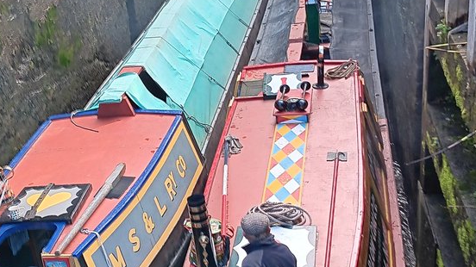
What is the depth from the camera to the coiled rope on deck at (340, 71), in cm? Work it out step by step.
Edges: (326, 79), (358, 64)
Actual size across the view ~ 33.0 cm
Apparent size = sqrt((358 - 326)**2 + (79 - 64)**2) = 35 px
Focal length ~ 780 px
Depth = focal length * actual size / apparent size = 780 * 33.0 / 35 = 735.4 cm
